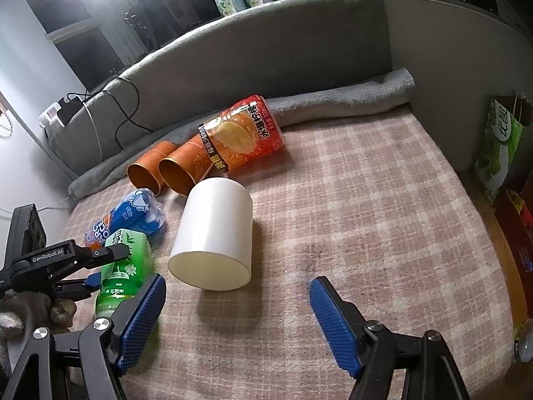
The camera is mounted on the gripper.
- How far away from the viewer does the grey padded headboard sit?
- 25.4 centimeters.
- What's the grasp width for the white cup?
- 6.6 centimeters.
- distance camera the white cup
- 17.1 centimeters.
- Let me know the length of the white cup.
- 10.9 centimeters.
